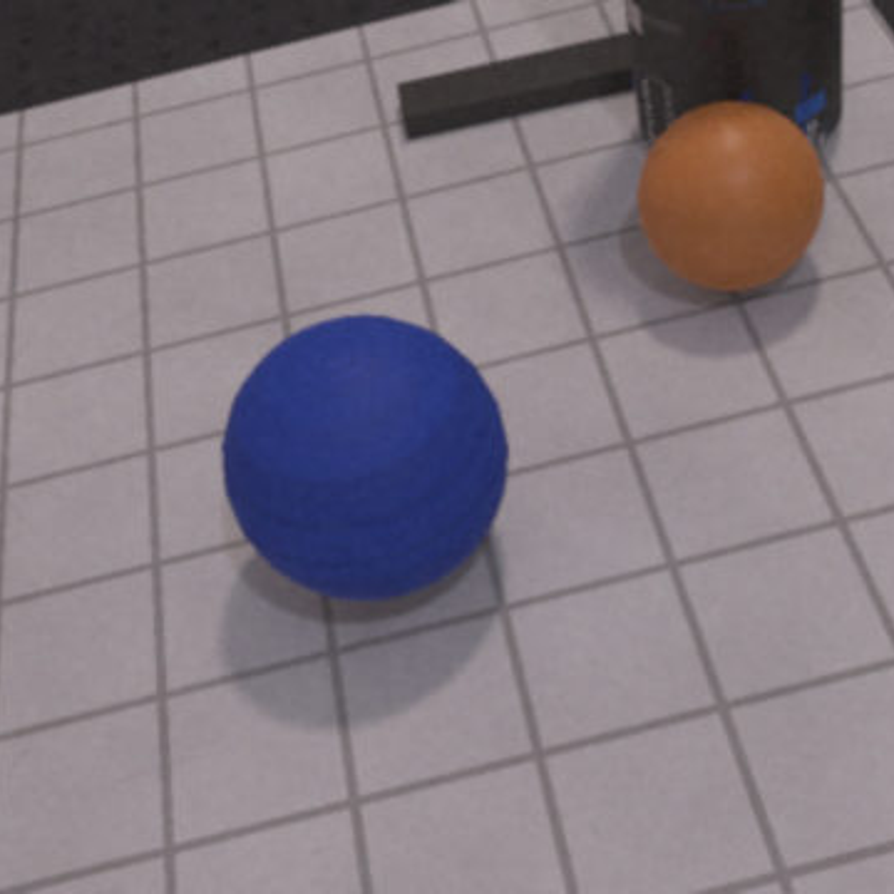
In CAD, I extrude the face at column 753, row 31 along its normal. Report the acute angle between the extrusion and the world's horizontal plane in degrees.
0 degrees
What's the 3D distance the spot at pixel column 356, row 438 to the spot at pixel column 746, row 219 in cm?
11 centimeters
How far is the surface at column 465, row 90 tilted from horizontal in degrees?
1 degree
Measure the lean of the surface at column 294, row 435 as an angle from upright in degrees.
54 degrees
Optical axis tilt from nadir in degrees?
44 degrees
